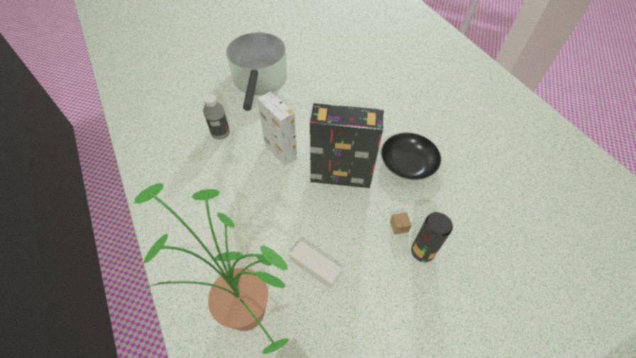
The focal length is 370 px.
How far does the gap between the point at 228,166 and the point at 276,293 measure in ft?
1.147

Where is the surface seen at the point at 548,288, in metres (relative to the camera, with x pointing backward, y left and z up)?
(-0.767, -0.476, -0.225)

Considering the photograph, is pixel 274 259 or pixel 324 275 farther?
pixel 324 275

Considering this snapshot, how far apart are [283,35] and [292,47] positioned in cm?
6.9

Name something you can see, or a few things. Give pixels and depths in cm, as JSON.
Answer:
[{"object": "box", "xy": [278, 128], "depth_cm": 83.4}, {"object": "bottle", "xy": [216, 118], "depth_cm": 92.2}, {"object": "block", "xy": [400, 223], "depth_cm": 81.1}, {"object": "bowl", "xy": [411, 155], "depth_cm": 95.6}]

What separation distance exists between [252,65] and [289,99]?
0.187m

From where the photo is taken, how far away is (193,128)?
1.007 metres

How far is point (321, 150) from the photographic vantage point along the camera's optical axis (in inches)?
31.68

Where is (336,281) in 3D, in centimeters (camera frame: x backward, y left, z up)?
(-76.9, -3.9, -21.3)

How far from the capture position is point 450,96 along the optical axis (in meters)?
1.088

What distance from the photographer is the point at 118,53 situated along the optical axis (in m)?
1.187

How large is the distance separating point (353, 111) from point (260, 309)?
416 mm

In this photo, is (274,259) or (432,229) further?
(432,229)

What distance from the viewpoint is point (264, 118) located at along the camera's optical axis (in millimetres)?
870

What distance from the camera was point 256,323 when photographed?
2.228 ft

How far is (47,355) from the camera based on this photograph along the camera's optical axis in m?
0.871

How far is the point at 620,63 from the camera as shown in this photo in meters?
2.142
